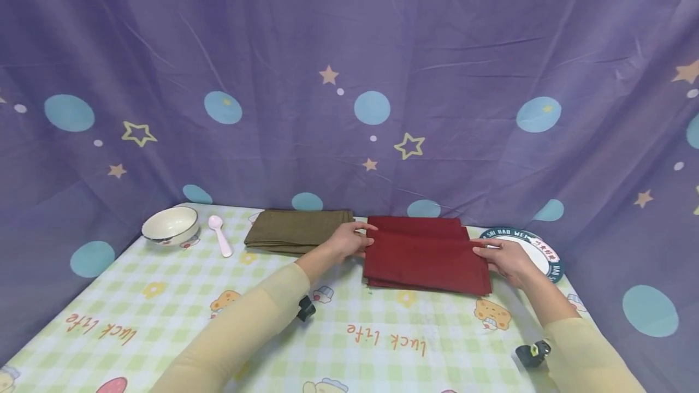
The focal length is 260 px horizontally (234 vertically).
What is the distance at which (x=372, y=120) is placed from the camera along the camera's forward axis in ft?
1.738

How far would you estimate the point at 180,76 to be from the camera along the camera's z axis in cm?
48.9

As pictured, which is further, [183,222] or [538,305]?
[183,222]

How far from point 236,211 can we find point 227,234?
96 millimetres

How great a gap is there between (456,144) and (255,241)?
1.660 feet

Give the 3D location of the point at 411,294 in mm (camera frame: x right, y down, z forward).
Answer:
(109, 219, 524)

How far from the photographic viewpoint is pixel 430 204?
66.0 cm

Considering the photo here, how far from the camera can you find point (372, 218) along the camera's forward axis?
0.688 m

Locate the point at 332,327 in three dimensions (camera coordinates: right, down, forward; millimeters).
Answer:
(-43, 263, 471)

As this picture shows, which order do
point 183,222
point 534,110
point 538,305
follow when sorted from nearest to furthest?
point 538,305
point 534,110
point 183,222

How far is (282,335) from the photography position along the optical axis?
0.460 meters

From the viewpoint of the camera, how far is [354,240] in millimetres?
507

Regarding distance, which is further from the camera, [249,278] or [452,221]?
[452,221]

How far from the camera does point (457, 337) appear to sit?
1.527 ft

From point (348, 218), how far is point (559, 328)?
1.485 feet

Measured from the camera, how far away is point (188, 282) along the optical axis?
21.07 inches

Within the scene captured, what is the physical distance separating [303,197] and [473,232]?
0.448 meters

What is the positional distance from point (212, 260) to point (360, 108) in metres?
0.489

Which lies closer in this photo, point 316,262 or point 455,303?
point 316,262

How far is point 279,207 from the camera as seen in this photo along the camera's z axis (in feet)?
2.333

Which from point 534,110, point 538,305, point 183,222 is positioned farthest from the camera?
point 183,222

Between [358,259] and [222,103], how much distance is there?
0.457 meters

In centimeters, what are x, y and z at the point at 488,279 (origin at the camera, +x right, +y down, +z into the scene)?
(26.4, 18.6, 52.4)
